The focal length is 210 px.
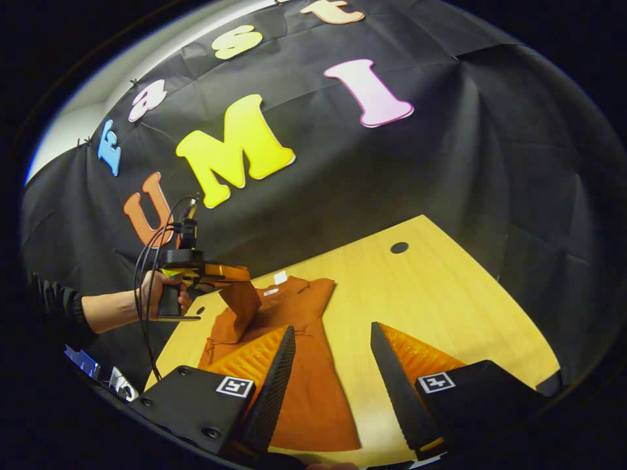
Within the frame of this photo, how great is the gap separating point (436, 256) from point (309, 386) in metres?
0.433

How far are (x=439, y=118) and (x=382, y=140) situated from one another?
0.759 feet

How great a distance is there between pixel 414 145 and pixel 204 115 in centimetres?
70.8

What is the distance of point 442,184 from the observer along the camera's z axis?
0.589m

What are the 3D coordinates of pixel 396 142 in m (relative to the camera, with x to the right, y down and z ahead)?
(0.243, -0.318, 0.540)

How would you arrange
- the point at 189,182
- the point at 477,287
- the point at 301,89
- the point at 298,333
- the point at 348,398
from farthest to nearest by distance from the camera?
1. the point at 189,182
2. the point at 301,89
3. the point at 298,333
4. the point at 477,287
5. the point at 348,398

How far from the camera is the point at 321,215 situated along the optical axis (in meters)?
0.668

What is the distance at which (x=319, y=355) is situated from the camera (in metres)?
0.350

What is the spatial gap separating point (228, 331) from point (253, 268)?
32.2cm

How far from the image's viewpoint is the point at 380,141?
0.543 meters

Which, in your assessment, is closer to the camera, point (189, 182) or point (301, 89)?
point (301, 89)

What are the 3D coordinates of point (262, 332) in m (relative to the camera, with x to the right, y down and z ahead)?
(-0.131, 0.274, 0.464)

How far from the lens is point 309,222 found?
0.680 meters

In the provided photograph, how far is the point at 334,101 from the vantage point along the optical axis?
50.5cm

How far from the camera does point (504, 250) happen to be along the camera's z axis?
0.591 metres

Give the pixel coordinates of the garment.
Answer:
(307,372)

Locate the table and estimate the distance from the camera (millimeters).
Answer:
(453, 300), 315 millimeters

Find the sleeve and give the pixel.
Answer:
(240, 305)

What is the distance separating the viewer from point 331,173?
0.597m
